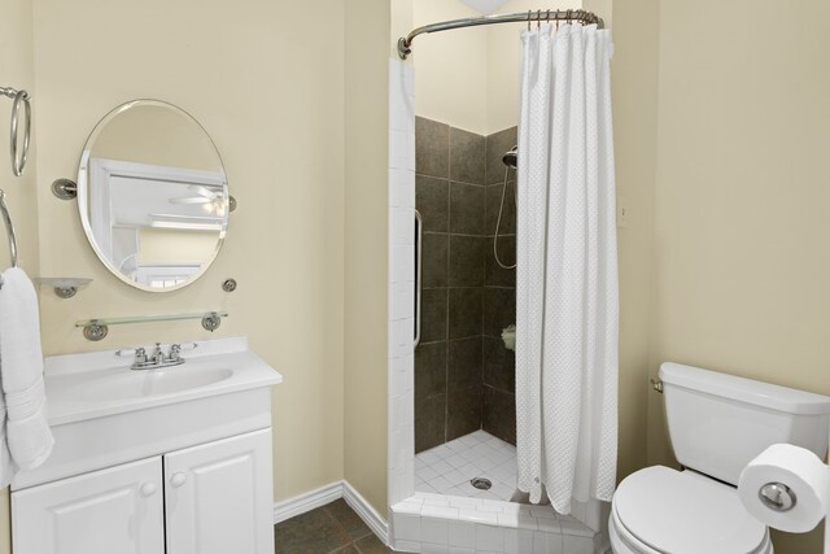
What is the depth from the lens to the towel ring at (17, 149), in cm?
90.1
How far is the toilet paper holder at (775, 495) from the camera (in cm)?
73.8
